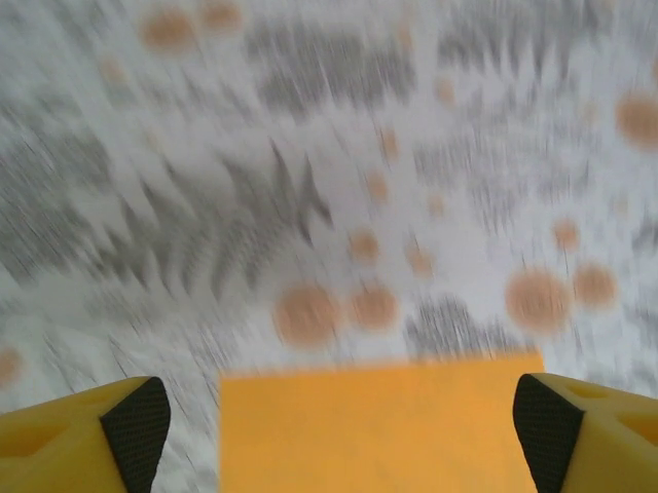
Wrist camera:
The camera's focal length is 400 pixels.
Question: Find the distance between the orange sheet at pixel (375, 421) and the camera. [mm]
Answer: ~232 mm

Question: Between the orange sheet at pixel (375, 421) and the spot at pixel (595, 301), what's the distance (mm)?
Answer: ~164 mm

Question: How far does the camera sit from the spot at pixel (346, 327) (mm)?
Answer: ~246 mm

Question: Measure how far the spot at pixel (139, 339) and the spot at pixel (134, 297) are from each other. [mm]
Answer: ~26 mm

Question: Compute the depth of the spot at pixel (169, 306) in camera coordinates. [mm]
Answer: ~244 mm

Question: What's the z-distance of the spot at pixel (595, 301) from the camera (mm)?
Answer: ~261 mm

